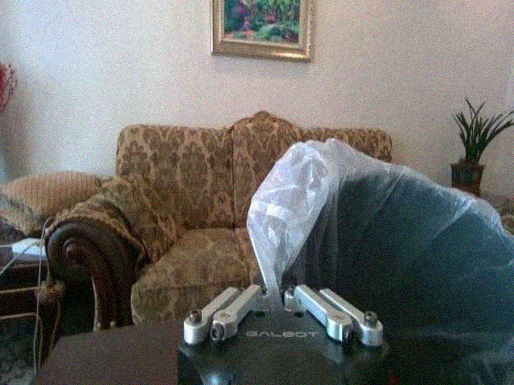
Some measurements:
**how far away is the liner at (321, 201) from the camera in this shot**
In camera coordinates, the liner at (321, 201) has a depth of 0.22m.

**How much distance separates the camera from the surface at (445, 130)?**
The picture puts the surface at (445, 130) at a depth of 2.53m.

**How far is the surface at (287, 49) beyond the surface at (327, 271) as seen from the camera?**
The surface at (287, 49) sits deeper in the scene than the surface at (327, 271), by 1.84m.

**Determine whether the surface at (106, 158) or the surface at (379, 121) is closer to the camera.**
Between the surface at (106, 158) and the surface at (379, 121), the lens is nearest to the surface at (106, 158).

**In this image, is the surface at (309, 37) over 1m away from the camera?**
yes

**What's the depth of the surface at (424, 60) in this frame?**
The camera depth at the surface at (424, 60) is 2.39m.

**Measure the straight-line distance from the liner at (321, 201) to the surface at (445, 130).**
Taking depth into account, the liner at (321, 201) and the surface at (445, 130) are 2.95m apart.

